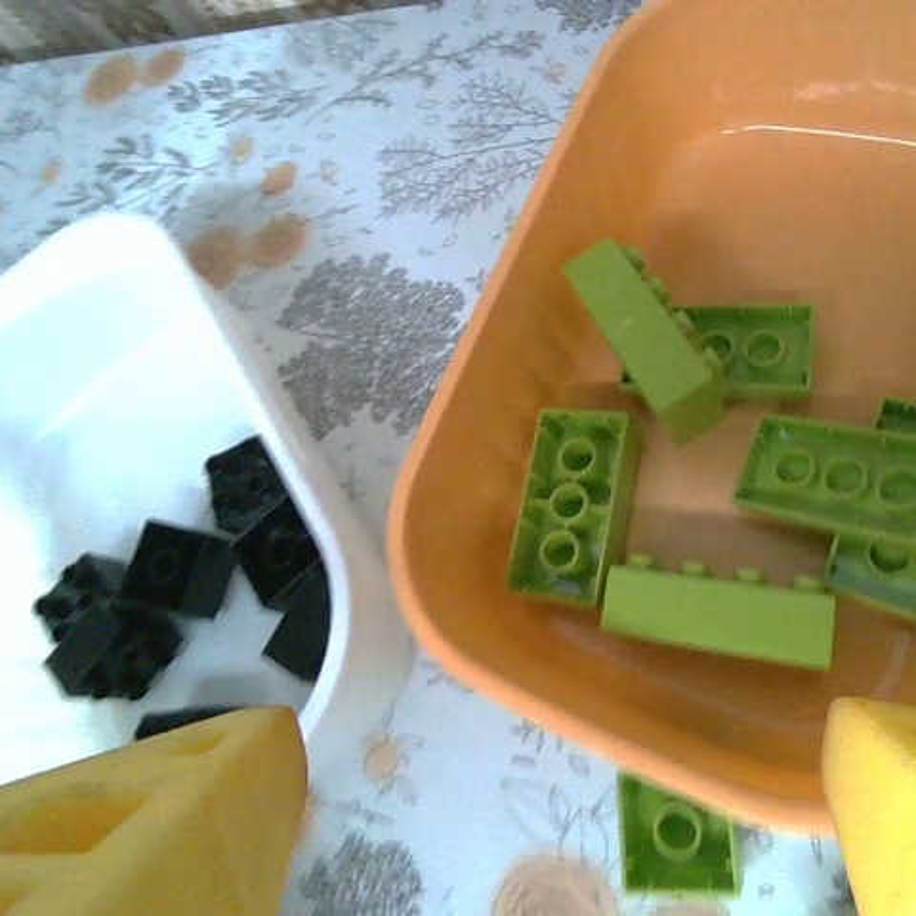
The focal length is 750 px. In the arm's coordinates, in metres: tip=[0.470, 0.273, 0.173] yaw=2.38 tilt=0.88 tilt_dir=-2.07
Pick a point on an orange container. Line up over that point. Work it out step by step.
Orange container: at (491, 630)
Spot straight below the gripper: (679, 754)
Offset right in the picture ≈ -0.058 m
Offset up in the picture ≈ 0.036 m
Picture right, in the arm's axes = (cos(yaw), sin(yaw)) = (cos(2.38), sin(2.38)) = (-0.724, 0.690)
Picture up, in the arm's axes = (-sin(yaw), cos(yaw)) = (-0.690, -0.724)
Move = offset right · picture right + offset up · picture up = -0.058 · (-0.724, 0.690) + 0.036 · (-0.690, -0.724) = (0.017, -0.066) m
Goal = tip + move = (0.470, 0.273) + (0.017, -0.066) = (0.487, 0.207) m
Distance to move = √(0.017² + (-0.066)²) = 0.068 m
Lined up before the move (within 0.02 m)? 0.068 ≥ 0.02, so no
